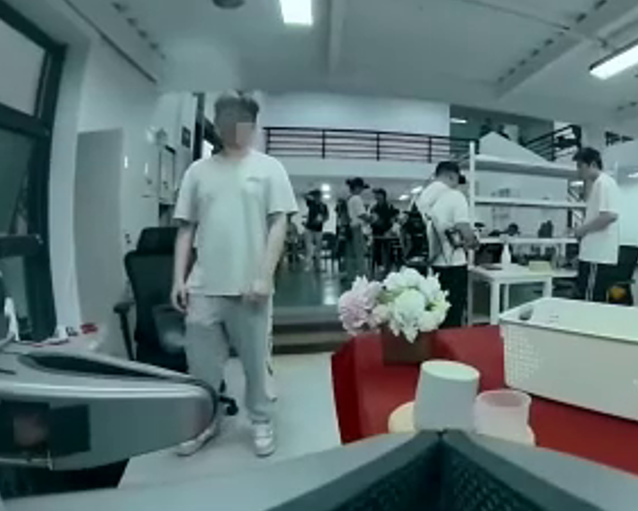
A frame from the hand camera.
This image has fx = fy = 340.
1. Can the camera see the smaller pink cup right now? Yes or no?
Yes
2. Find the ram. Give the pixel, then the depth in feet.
Not in frame
